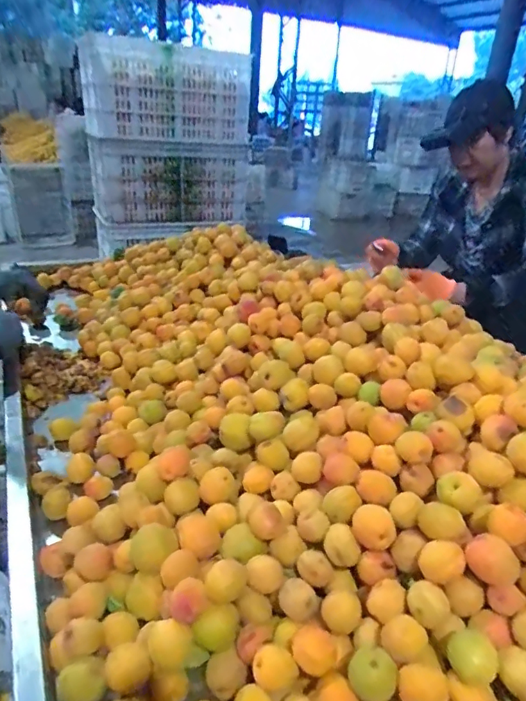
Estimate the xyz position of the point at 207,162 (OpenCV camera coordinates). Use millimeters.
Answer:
(-186, -634, 1585)

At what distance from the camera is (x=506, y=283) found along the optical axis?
118.2cm

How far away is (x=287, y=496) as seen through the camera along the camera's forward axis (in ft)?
1.81

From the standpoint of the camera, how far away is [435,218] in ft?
4.77

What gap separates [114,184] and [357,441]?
1374 millimetres

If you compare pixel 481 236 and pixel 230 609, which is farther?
pixel 481 236

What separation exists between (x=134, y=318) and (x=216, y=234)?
1.042 feet

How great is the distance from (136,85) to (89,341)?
2.694ft

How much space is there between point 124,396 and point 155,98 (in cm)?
99.4

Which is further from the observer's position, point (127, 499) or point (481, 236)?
point (481, 236)

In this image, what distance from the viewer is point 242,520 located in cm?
53.4

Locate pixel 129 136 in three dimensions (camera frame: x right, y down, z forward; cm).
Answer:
(-41.0, -65.8, 144.7)

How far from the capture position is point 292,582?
474mm

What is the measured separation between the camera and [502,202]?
4.225 feet

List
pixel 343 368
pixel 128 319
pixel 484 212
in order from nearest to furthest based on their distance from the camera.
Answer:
pixel 343 368 < pixel 128 319 < pixel 484 212

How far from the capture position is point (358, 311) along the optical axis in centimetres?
76.8

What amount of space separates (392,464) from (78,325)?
2.885ft

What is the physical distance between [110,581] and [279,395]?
0.30 metres

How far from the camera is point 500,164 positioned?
1282mm

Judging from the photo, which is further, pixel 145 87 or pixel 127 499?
pixel 145 87

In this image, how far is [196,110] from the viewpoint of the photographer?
1.47m

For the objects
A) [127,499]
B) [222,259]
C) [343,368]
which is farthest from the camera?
[222,259]

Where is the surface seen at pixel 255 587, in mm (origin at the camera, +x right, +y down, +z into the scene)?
(-7, 242, 480)
